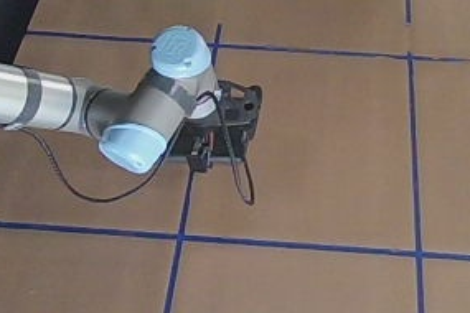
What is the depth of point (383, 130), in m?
1.145
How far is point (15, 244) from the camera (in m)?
1.017
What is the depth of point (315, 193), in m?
1.068
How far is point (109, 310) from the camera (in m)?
0.957
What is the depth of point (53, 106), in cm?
79.2
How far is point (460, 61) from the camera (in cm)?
123.3
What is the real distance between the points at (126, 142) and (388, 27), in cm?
68.8
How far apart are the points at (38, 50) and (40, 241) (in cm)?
41.0
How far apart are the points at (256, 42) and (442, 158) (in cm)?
44.0
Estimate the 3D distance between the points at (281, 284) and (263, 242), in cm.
7.5
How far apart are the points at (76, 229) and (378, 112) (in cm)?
57.7
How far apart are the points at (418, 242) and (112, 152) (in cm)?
53.6
